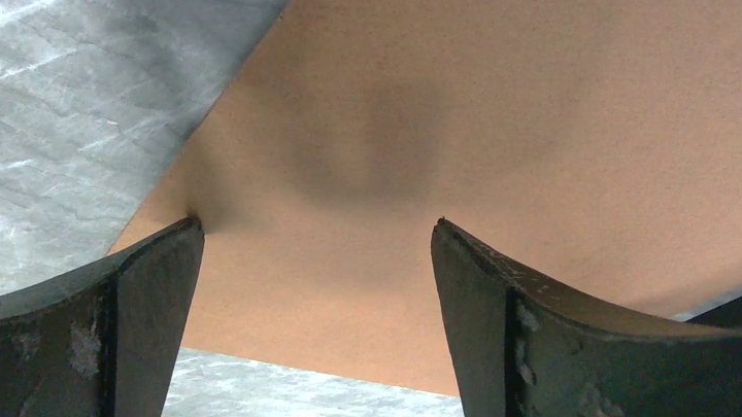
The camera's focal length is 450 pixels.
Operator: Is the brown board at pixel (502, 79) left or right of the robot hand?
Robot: right
